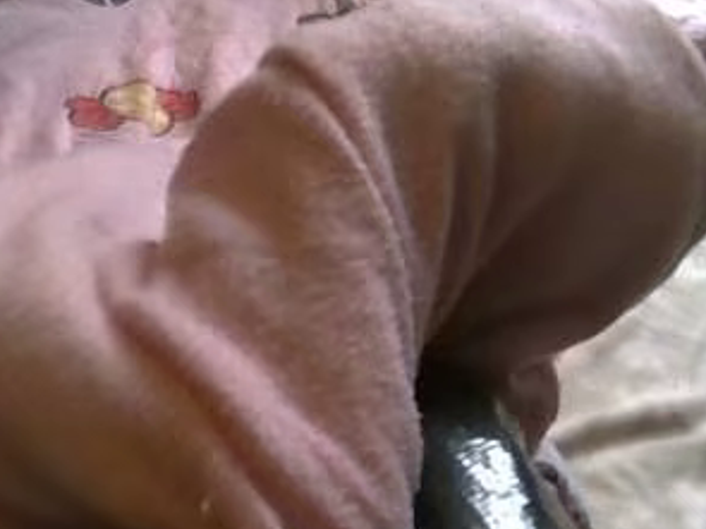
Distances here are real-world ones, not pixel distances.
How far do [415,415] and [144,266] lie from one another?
0.069 ft

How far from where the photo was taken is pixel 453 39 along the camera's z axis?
0.239 ft

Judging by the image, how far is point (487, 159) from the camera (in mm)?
74

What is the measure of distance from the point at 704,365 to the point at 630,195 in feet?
1.925

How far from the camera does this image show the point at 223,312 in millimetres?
62

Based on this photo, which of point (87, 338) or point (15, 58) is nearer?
point (87, 338)

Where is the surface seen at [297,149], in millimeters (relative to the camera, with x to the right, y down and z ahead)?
(-4, -8, 66)

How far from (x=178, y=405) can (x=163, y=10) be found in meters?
0.880

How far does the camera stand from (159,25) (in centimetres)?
86.9

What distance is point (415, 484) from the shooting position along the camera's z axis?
0.060 m

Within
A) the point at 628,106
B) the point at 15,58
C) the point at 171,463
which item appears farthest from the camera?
the point at 15,58

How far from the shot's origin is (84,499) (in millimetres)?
59

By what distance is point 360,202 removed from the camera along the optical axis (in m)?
0.065

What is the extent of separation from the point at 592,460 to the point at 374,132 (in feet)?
1.647

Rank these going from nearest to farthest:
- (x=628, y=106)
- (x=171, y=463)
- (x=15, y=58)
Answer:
(x=171, y=463) → (x=628, y=106) → (x=15, y=58)

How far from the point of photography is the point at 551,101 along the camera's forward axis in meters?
0.074

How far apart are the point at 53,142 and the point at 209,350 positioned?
0.676 m

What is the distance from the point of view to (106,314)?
63 mm

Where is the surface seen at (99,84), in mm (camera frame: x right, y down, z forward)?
(-204, -143, 771)

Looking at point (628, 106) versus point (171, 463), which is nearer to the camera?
point (171, 463)

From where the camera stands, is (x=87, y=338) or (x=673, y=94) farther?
(x=673, y=94)

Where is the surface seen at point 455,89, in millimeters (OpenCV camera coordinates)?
(7, -12, 71)

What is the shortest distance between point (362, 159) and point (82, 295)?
21 millimetres
